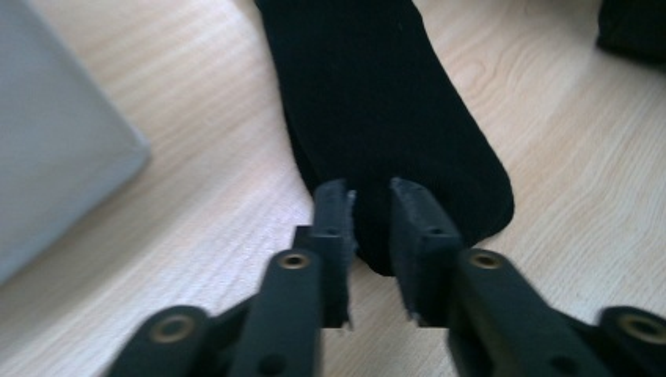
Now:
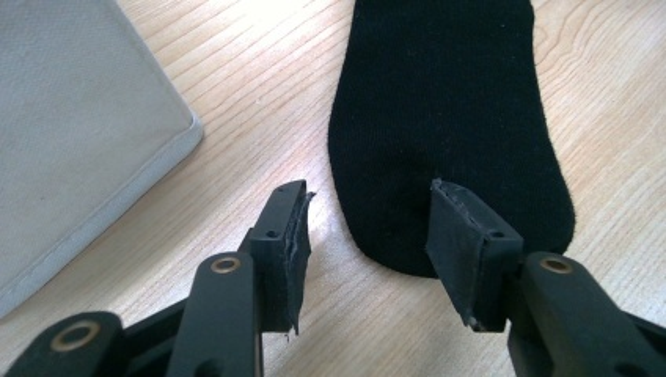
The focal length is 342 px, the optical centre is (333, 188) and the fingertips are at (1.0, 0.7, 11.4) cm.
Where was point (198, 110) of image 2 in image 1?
[146, 131]
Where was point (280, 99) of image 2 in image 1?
[231, 121]
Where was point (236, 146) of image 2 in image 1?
[185, 167]
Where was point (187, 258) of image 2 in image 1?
[129, 284]
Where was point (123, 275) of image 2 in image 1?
[55, 304]
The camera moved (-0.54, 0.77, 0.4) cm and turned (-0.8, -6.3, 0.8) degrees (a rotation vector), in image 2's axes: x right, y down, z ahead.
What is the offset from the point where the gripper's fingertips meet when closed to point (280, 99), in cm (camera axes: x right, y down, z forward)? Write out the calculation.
Match in image 1: (231, 121)
Lens distortion: small
Corrected for the turn = (231, 121) rotated by (0.8, 6.3, -0.8) degrees = (270, 119)
Shift in y = 119 - 99 = 20 px
Pixels from centre = 119 - 188 = -69 px
Depth = (focal length × move down - pixels from centre × move ahead) / shift = (342 × 0.77 - (-69) × 0.4) / 20 = (263.34 - (-27.6)) / 20 = 290.94 / 20 = 14.5 cm
Right of the camera = (x - centre x) × depth / focal length = (280 - 333) × 14.5 / 342 = -2.2 cm
Down from the camera = (y - centre y) × depth / focal length = (99 - 188) × 14.5 / 342 = -3.8 cm
Offset = (right, down, depth) - fingertips = (-2.2, -3.8, 14.5) - (1.0, 0.7, 11.4) = (-3.2, -4.5, 3.1) cm
Would the fingertips close on that exact spot? no
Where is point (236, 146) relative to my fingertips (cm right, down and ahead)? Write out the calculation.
Match in image 1: (185, 167)
Lens distortion: small
Corrected for the turn = (185, 167) rotated by (0.8, 6.3, -0.8) degrees = (227, 165)
Shift in y = 165 - 146 = 19 px
Pixels from centre = 165 - 188 = -23 px
Depth = (focal length × move down - pixels from centre × move ahead) / shift = (342 × 0.77 - (-23) × 0.4) / 19 = (263.34 - (-9.2)) / 19 = 272.54 / 19 = 14.3 cm
Right of the camera = (x - centre x) × depth / focal length = (236 - 333) × 14.3 / 342 = -4.1 cm
Down from the camera = (y - centre y) × depth / focal length = (146 - 188) × 14.3 / 342 = -1.8 cm
Offset = (right, down, depth) - fingertips = (-4.1, -1.8, 14.3) - (1.0, 0.7, 11.4) = (-5.1, -2.5, 2.9) cm
Would the fingertips close on that exact spot? no
